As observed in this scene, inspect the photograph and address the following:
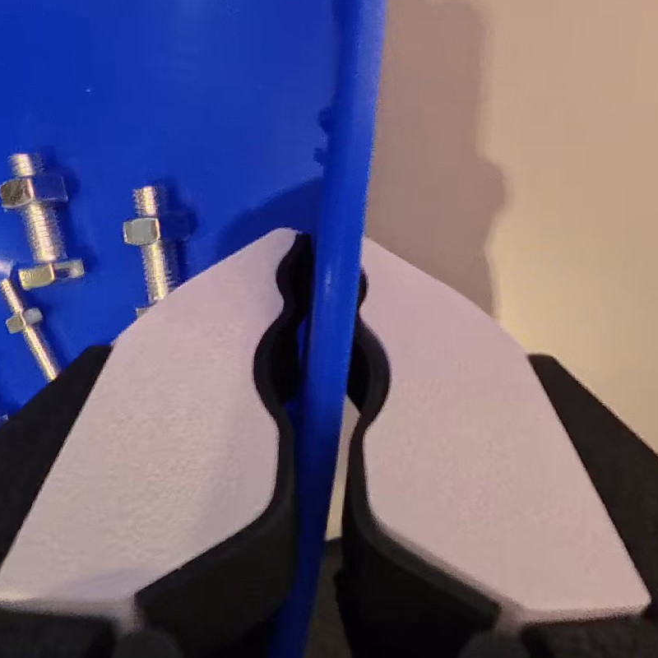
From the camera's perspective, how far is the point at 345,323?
0.096m

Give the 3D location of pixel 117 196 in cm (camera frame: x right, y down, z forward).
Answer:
(-6.2, -4.0, 19.1)

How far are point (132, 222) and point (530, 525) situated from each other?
13.8 cm

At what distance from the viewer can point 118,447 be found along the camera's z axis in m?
0.079

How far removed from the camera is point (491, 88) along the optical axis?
33.5 centimetres

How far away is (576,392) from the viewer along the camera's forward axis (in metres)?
0.088

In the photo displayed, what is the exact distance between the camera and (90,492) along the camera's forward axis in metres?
0.074

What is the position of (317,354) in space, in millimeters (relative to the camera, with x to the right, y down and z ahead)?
(-2, 3, 98)

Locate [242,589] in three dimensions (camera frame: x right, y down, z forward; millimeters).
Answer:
(-9, 27, 71)

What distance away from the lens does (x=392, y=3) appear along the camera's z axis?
1.105ft

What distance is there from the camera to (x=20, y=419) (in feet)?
0.271

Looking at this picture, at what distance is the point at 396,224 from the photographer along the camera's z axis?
14.04 inches

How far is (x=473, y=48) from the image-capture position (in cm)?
33.3
